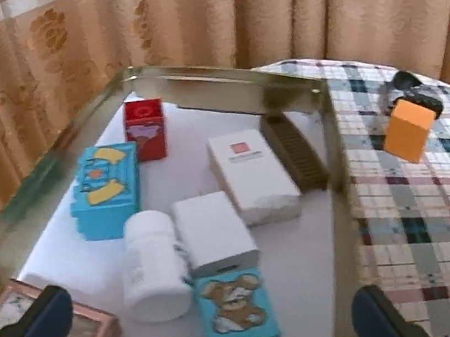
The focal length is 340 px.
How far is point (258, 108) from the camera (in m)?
0.311
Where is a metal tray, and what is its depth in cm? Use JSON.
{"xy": [0, 254], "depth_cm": 17.0}
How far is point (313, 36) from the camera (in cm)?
43.1
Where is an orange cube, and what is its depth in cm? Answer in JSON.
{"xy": [409, 119], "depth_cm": 24.9}
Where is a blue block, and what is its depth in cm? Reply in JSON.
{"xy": [105, 187], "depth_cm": 20.4}
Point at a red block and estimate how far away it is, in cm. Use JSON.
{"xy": [142, 117], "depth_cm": 24.8}
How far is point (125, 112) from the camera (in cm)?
24.8
